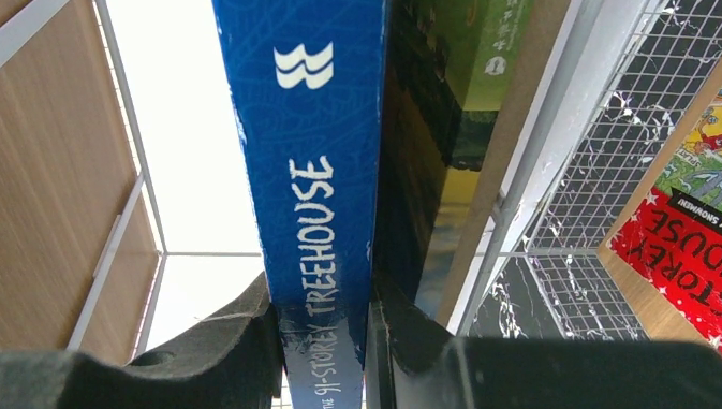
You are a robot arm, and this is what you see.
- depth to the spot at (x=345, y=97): 6.8 centimeters.
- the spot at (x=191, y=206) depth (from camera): 37.0 centimeters.
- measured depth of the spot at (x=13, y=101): 17.6 centimeters.
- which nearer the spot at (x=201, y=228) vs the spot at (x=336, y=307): The spot at (x=336, y=307).
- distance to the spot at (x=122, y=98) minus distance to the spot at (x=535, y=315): -27.8 centimeters.
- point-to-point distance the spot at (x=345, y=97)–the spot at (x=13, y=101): 17.2 centimeters.
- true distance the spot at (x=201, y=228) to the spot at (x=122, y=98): 13.2 centimeters.
